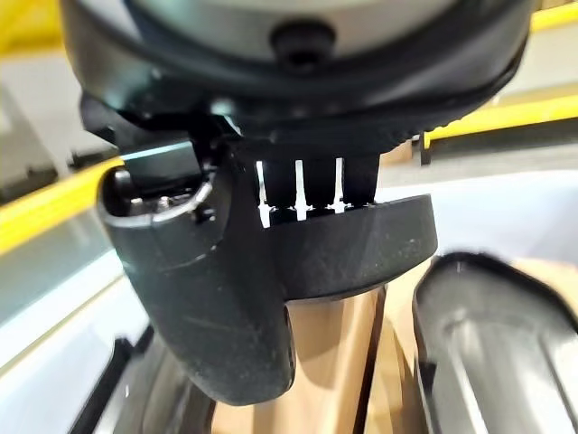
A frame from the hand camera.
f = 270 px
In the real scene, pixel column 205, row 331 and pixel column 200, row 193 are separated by 3.8 cm, point to point.
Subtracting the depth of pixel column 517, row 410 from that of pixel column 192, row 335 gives -6.8 cm.
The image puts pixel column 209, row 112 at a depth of 6.3 cm.
